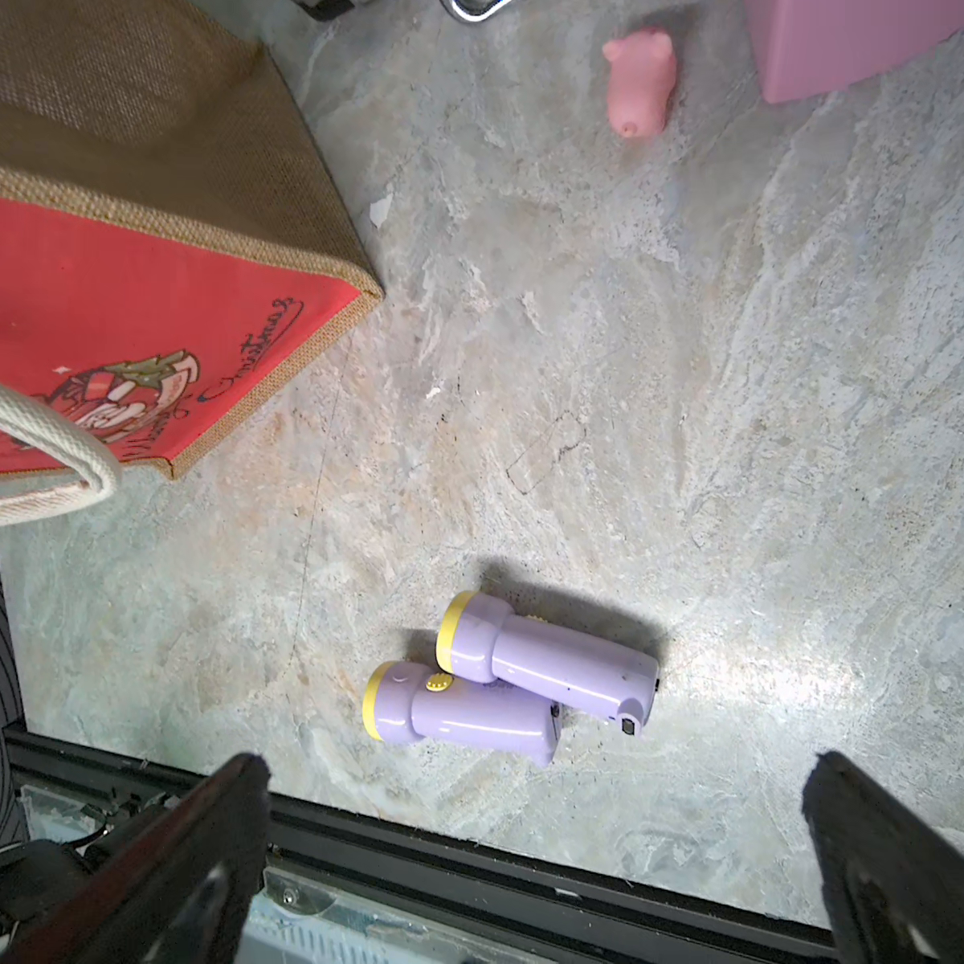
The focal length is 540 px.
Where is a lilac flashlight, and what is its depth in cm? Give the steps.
Location: (572, 667)
Edge pixels: (441, 625), (654, 697)
Size in the image = √((654 − 441)² + (697 − 625)²) = 225 px
Actual size ≈ 11.8 cm
Depth = focal length × actual size ÷ size in the image = 540 × 11.8 ÷ 225 = 28.3 cm
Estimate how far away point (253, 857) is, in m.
0.095
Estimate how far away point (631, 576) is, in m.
0.306
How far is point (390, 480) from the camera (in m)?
0.363
